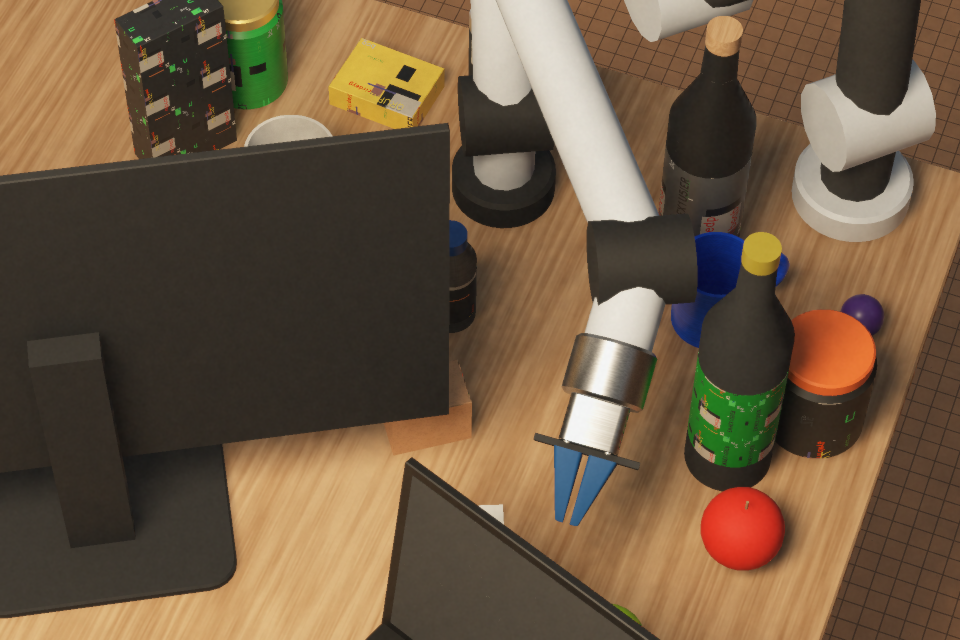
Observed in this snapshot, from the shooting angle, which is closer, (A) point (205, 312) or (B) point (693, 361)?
(A) point (205, 312)

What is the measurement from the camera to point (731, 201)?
2273 millimetres

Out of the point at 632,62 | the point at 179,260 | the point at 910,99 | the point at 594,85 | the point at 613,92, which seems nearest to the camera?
the point at 179,260

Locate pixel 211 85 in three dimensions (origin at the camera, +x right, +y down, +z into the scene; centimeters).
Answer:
(-24.7, -21.5, 236.4)

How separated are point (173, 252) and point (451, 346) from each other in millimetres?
455

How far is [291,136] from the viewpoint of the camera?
7.741 ft

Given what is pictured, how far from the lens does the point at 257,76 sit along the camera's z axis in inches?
95.58

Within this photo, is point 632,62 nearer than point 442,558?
No

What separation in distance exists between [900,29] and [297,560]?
68.5 centimetres

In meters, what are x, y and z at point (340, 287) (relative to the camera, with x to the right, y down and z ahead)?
(-0.107, -0.025, 1.982)

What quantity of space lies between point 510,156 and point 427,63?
186mm

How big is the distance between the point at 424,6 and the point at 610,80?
987 mm

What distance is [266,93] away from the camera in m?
2.453

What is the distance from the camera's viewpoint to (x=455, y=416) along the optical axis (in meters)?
2.220

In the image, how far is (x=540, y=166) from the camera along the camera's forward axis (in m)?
2.390

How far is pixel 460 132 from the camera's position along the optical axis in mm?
2356

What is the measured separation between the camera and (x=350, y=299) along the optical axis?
1997 mm

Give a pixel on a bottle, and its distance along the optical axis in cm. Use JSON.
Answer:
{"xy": [710, 139], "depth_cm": 220.1}

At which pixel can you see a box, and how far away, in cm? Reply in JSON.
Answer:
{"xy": [386, 85], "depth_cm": 245.4}
